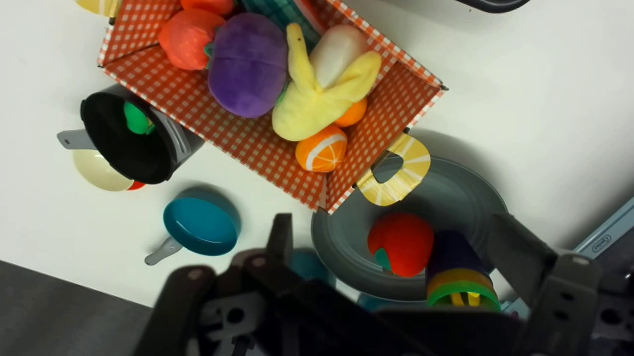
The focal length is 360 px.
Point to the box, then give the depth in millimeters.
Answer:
[233, 141], 372 millimeters

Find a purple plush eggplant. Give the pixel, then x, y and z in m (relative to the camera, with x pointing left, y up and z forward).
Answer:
(247, 66), at (0.057, 0.091, 0.295)

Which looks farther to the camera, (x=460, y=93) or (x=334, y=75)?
(x=460, y=93)

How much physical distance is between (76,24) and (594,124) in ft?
1.95

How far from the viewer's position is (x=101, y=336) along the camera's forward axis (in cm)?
105.8

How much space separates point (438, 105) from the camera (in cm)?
40.6

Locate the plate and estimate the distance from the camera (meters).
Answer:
(475, 193), 0.440 meters

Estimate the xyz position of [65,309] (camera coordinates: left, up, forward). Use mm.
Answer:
(747, -387, 1077)

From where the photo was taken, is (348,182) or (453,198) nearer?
(348,182)

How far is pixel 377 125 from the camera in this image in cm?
36.0

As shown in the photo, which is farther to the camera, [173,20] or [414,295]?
[414,295]

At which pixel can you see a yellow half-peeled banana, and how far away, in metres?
[307, 111], 0.324 metres

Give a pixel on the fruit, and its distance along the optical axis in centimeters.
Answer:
[401, 244], 43.5 centimeters

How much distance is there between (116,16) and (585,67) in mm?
443

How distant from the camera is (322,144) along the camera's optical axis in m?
0.36

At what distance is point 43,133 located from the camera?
52.0cm

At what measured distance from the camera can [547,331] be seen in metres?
0.08

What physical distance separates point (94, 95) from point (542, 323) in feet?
1.40

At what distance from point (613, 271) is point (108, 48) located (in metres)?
0.59

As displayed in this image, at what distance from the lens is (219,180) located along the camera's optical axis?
0.51 meters

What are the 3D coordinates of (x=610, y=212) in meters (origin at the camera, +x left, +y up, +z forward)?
(-0.359, -0.041, 0.448)

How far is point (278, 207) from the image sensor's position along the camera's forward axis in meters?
0.52
